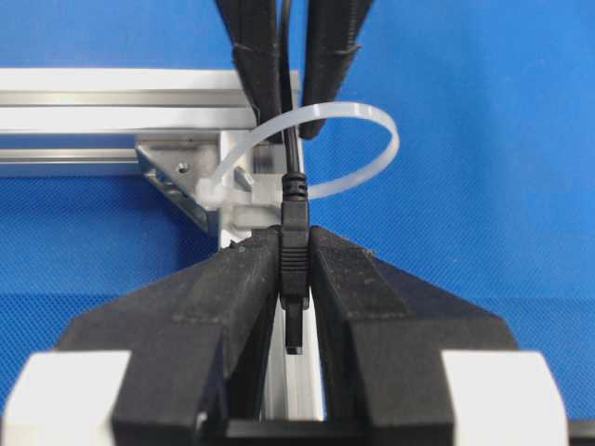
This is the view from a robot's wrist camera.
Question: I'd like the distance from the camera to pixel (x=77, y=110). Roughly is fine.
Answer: 21 centimeters.

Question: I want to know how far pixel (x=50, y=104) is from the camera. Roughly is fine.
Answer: 21 centimeters.

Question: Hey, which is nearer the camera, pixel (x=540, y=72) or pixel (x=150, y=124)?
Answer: Pixel (x=150, y=124).

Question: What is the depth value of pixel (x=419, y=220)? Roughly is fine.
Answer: 23 centimeters.

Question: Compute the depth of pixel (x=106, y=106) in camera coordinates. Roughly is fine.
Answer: 22 centimeters.

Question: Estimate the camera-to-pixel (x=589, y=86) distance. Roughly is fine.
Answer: 28 centimeters.

